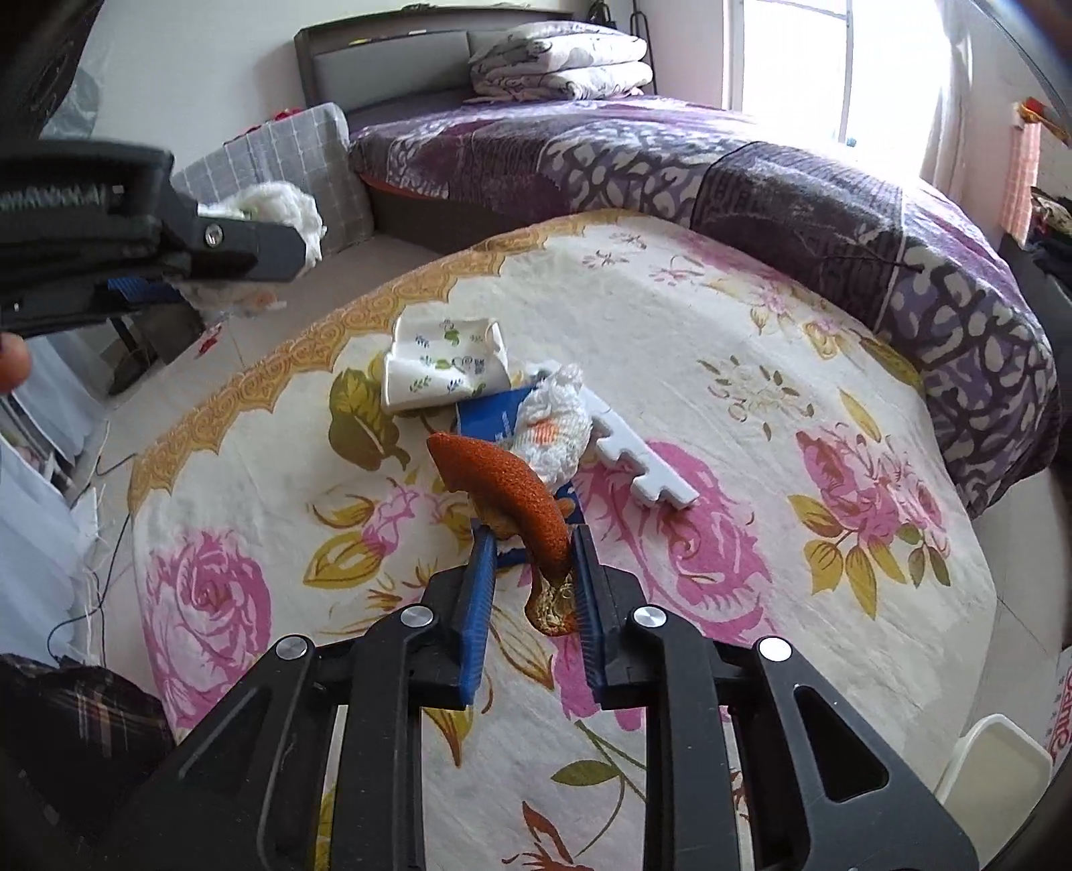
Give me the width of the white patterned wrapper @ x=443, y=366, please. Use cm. 8
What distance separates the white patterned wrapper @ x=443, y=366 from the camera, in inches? 10
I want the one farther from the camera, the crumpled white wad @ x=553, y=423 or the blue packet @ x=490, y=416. blue packet
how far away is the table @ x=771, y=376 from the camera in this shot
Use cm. 26
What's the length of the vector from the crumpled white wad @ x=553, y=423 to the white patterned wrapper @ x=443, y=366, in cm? 10
